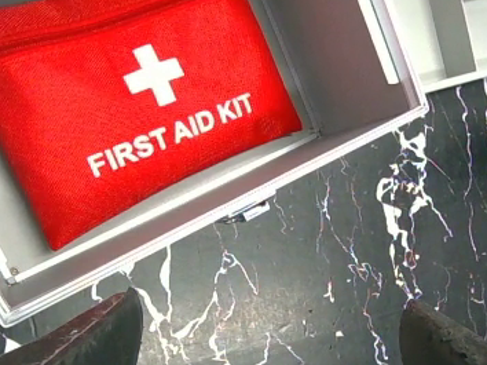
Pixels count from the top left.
If I widen the canvas only on the side opposite where the red pouch at <116, 87> lies relative to the gripper, do I extend the left or right edge?
a: left
b: right
-> b
Would it be wrong to say the red pouch at <116, 87> is in the left half of the picture?
a: no
b: yes
-> a
